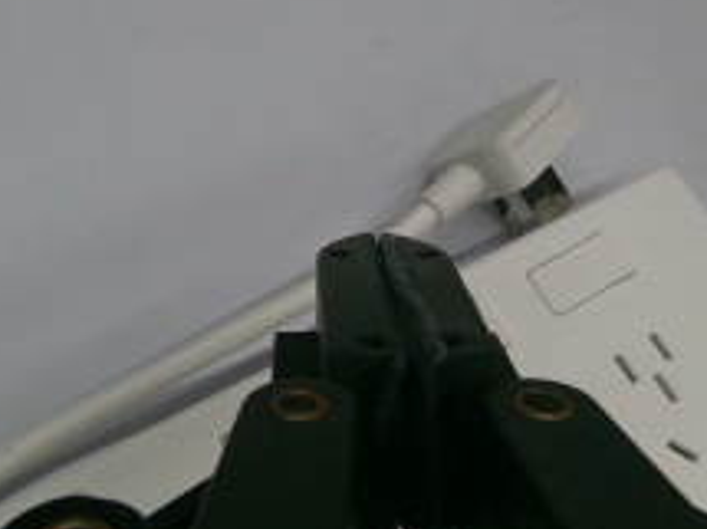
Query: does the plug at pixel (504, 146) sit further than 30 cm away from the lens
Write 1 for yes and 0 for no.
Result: 0
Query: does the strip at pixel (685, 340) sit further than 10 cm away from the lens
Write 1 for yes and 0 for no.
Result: 1
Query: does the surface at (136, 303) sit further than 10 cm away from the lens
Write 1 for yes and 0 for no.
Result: 1
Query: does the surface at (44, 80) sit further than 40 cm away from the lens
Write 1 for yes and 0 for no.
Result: 0
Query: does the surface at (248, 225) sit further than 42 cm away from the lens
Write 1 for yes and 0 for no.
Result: 0
